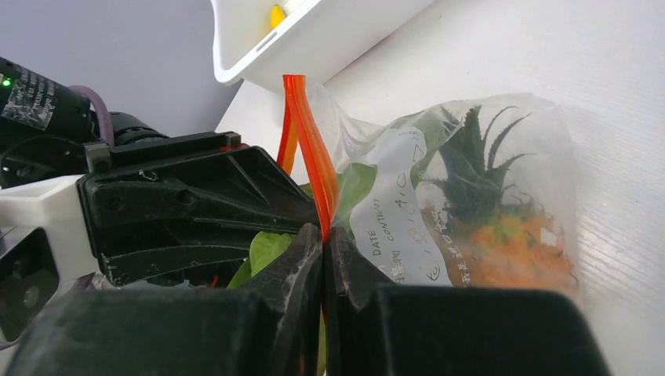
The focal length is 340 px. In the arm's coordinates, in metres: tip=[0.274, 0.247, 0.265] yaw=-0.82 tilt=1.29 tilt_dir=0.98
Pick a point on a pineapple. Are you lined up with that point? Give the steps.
Pineapple: pixel (499, 243)
Going straight down, the gripper lands at: (481, 272)
Offset right in the picture ≈ 0.028 m
Offset up in the picture ≈ 0.022 m
Picture right, in the arm's axes = (cos(yaw), sin(yaw)) = (cos(-0.82), sin(-0.82)) = (0.682, -0.731)
Picture up, in the arm's axes = (-sin(yaw), cos(yaw)) = (0.731, 0.682)
Move = offset right × picture right + offset up × picture up = 0.028 × (0.682, -0.731) + 0.022 × (0.731, 0.682) = (0.035, -0.005) m
New position = tip + move = (0.274, 0.247) + (0.035, -0.005) = (0.309, 0.242) m
Distance to move = √(0.035² + (-0.005)²) = 0.035 m
Lined up (within 0.02 m)? 0.035 ≥ 0.02, so no
